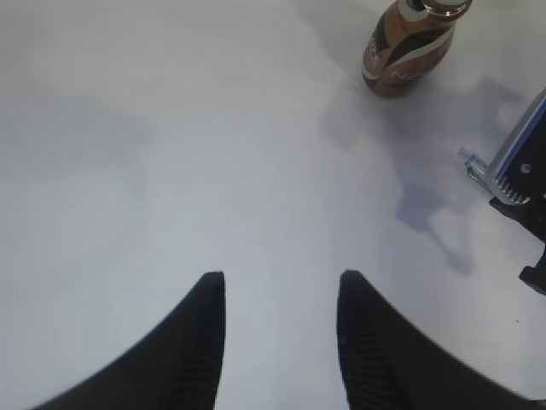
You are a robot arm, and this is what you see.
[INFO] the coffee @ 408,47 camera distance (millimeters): 297
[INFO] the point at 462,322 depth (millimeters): 380
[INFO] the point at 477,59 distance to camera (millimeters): 396
